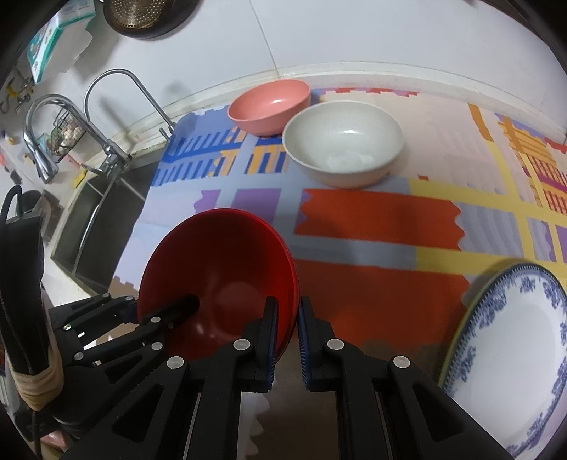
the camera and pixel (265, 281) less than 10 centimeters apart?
no
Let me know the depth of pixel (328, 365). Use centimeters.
Depth: 7.1 centimeters.
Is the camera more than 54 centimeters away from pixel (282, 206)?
no
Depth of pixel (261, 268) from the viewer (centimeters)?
15.9 centimeters.
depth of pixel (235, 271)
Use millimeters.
Maybe 170 millimeters.
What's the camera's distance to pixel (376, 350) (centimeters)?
Close to 15.4 centimeters.
